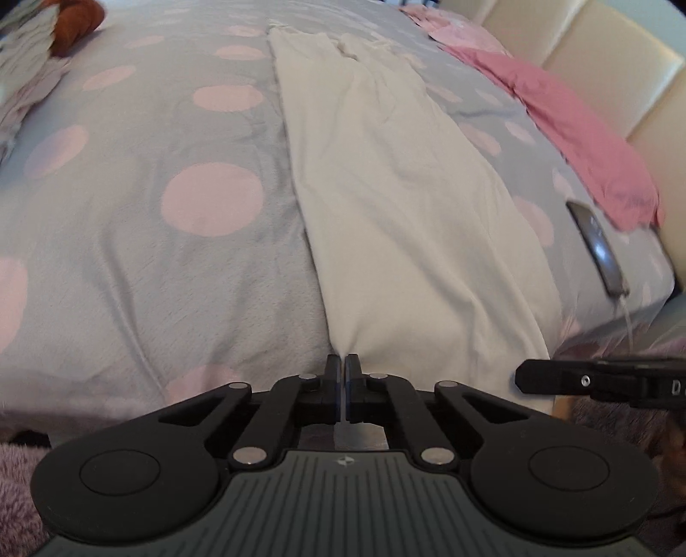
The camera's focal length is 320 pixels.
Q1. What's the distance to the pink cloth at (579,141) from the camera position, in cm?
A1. about 52.9 cm

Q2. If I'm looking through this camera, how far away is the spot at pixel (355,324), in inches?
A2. about 6.7 in

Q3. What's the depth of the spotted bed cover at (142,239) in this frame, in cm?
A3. about 17.0 cm

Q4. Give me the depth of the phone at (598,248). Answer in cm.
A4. about 34.9 cm

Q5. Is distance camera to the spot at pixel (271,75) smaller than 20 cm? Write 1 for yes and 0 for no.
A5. 0

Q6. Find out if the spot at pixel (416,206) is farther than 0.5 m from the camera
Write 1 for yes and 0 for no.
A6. 0

